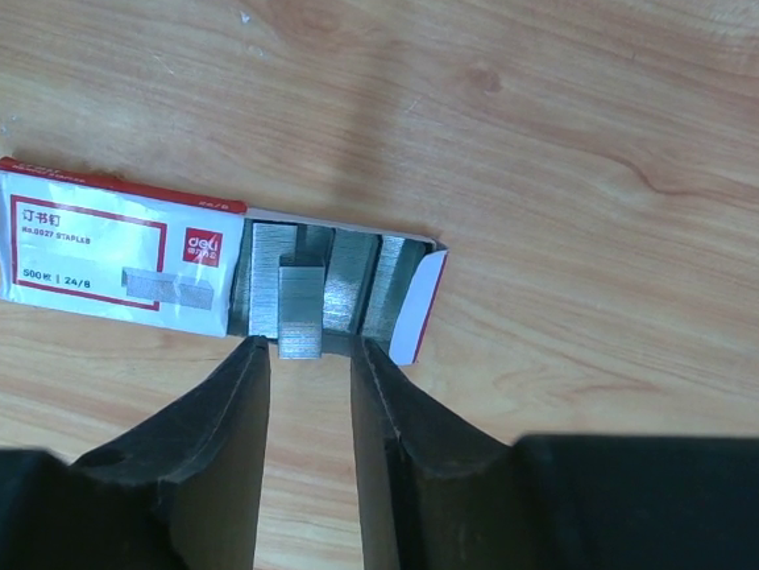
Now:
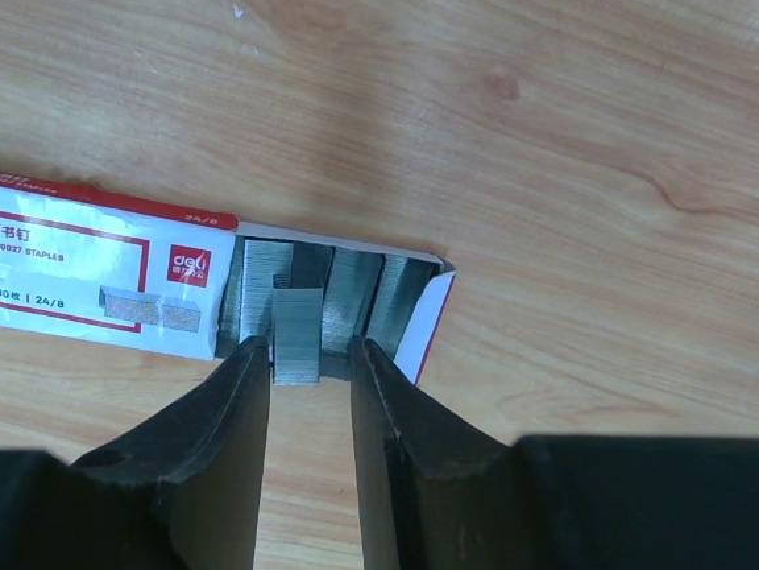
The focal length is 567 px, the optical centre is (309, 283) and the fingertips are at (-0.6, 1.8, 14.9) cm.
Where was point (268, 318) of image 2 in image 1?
[275, 295]
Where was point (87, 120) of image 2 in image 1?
[112, 117]
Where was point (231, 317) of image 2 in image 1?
[241, 297]
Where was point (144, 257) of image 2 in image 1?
[162, 240]
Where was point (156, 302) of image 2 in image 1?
[173, 282]
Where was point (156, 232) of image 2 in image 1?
[173, 216]
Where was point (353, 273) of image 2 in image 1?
[353, 252]
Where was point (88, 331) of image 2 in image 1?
[112, 310]
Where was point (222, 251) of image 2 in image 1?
[232, 233]
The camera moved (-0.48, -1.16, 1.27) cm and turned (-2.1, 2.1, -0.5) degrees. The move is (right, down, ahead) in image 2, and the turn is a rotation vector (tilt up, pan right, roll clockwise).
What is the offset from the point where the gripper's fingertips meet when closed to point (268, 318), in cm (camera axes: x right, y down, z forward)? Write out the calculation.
Match in image 1: (275, 295)
Lens distortion: small
With the camera's turn undone = (275, 295) rotated by (2.1, -2.1, 0.5) degrees = (254, 274)
Shift in y = 274 - 318 = -44 px
Pixels from centre = 274 - 283 = -9 px
Depth = (focal length * move down - pixels from centre * move ahead) / shift = (567 * (-1.16) - (-9) * 1.27) / (-44) = (-657.72 - (-11.43)) / (-44) = -646.29 / (-44) = 14.7 cm
Right of the camera = (x - centre x) * depth / focal length = (268 - 309) * 14.7 / 567 = -1.1 cm
Down from the camera = (y - centre y) * depth / focal length = (318 - 283) * 14.7 / 567 = 0.9 cm
Offset = (right, down, depth) - fingertips = (-1.1, 0.9, 14.7) - (-0.6, 1.8, 14.9) = (-0.5, -0.9, -0.2) cm
Between the fingers? maybe
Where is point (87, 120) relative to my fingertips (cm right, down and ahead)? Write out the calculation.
Match in image 1: (112, 117)
Lens distortion: small
With the camera's turn undone = (112, 117) rotated by (2.1, -2.1, 0.5) degrees = (88, 90)
Shift in y = 90 - 120 = -30 px
Pixels from centre = 90 - 283 = -193 px
Depth = (focal length * move down - pixels from centre * move ahead) / shift = (567 * (-1.16) - (-193) * 1.27) / (-30) = (-657.72 - (-245.11)) / (-30) = -412.61 / (-30) = 13.8 cm
Right of the camera = (x - centre x) * depth / focal length = (87 - 309) * 13.8 / 567 = -5.4 cm
Down from the camera = (y - centre y) * depth / focal length = (120 - 283) * 13.8 / 567 = -4.0 cm
Offset = (right, down, depth) - fingertips = (-5.4, -4.0, 13.8) - (-0.6, 1.8, 14.9) = (-4.8, -5.8, -1.1) cm
Between the fingers? no
